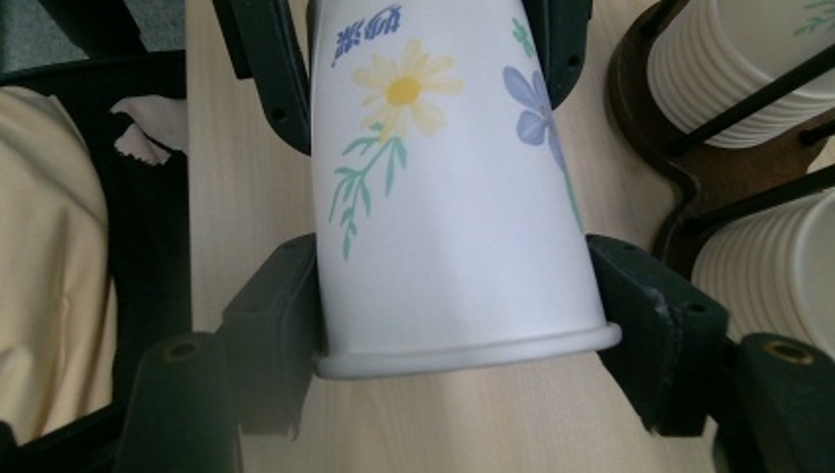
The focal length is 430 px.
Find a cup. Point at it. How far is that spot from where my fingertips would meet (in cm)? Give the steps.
Where the fingertips would meet: pixel (450, 269), depth ≈ 11.2 cm
Cup: pixel (444, 166), depth ≈ 6.4 cm
Forward = object depth - fingertip depth = 6.4 - 11.2 = -4.8 cm
Right of the fingertips ≈ -0.5 cm
Down from the fingertips ≈ -1.9 cm
Straight-line distance = √(forward² + right² + down²) = √((-4.8)² + (-0.5)² + (-1.9)²) = 5.2 cm
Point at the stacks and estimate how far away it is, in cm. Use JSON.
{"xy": [759, 67], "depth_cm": 15.7}
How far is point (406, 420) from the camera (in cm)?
18.6
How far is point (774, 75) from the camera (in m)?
0.155
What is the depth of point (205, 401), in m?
0.051
